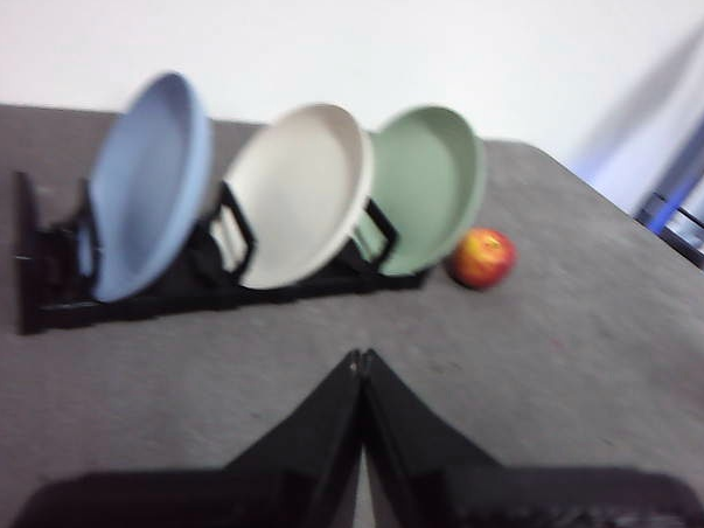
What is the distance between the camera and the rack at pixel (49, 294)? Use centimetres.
43.6cm
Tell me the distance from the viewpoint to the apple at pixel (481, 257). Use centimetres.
61.7cm
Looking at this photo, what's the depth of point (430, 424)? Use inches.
3.6in
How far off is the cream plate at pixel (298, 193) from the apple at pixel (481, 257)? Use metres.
0.229m
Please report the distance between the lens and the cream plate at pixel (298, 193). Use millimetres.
540mm
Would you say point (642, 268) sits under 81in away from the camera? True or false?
true
